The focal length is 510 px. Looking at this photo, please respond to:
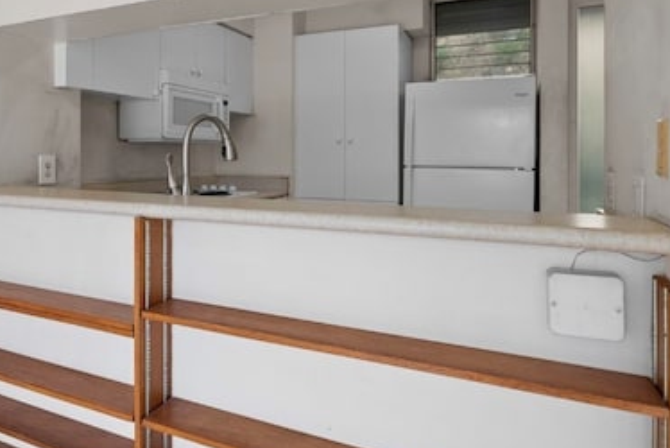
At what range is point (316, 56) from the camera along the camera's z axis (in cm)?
368

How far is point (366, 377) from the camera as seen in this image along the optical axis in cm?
138

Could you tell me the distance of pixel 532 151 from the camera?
128 inches

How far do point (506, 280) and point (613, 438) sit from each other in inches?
14.7

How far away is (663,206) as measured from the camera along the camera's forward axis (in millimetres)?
1160

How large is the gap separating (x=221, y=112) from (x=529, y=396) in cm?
287

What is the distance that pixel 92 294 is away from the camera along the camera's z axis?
5.33ft

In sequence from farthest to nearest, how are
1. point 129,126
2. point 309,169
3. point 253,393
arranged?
point 309,169 → point 129,126 → point 253,393

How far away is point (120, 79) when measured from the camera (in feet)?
8.16

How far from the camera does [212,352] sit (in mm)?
1505

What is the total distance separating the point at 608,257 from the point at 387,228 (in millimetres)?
470

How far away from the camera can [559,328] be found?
120 cm

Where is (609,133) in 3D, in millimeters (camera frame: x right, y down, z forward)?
(774, -274, 1624)

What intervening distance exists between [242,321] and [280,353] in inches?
7.2

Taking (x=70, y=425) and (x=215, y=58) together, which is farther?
(x=215, y=58)

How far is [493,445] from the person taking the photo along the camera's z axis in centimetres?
132

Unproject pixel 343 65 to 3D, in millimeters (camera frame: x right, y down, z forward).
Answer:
(43, -1143, 3629)

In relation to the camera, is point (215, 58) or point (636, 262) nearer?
point (636, 262)

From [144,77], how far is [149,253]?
1.71 m

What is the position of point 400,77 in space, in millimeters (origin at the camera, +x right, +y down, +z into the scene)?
(429, -1018, 3571)

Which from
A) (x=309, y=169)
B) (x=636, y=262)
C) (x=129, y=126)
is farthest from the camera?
(x=309, y=169)

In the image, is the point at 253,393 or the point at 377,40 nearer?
the point at 253,393

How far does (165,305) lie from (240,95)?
2.75 meters
